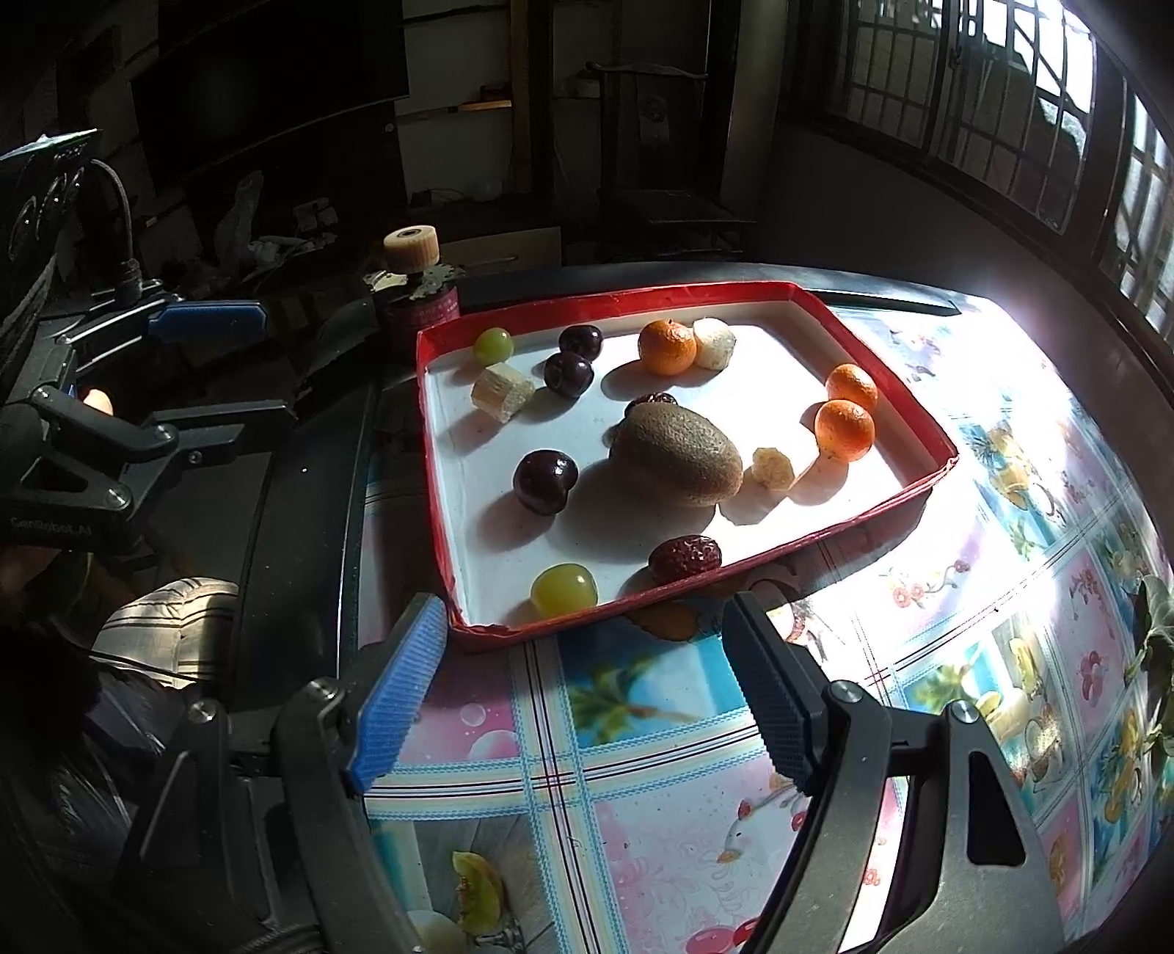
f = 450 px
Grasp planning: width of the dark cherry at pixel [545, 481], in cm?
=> 2.7 cm.
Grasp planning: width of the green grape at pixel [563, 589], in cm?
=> 2.6 cm.
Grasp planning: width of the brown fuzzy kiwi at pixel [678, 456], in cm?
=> 5.9 cm.
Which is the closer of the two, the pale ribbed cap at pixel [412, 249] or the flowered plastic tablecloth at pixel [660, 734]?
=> The flowered plastic tablecloth.
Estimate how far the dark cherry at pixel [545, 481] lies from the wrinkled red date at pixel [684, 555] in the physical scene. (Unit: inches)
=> 2.6 in.
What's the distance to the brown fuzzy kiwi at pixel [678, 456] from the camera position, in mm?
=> 187 mm.
